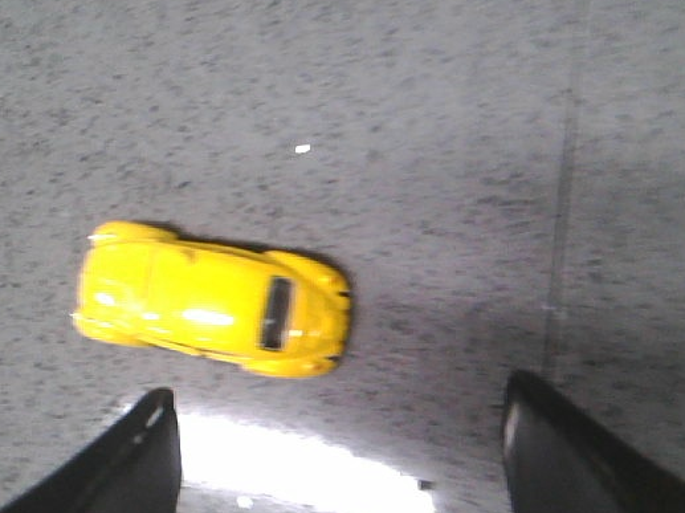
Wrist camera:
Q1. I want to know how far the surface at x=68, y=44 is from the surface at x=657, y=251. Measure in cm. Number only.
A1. 26.2

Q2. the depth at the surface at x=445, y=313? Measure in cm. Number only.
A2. 25.1

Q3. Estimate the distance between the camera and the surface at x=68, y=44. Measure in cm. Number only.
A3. 29.4

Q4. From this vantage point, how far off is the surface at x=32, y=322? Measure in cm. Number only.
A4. 27.6

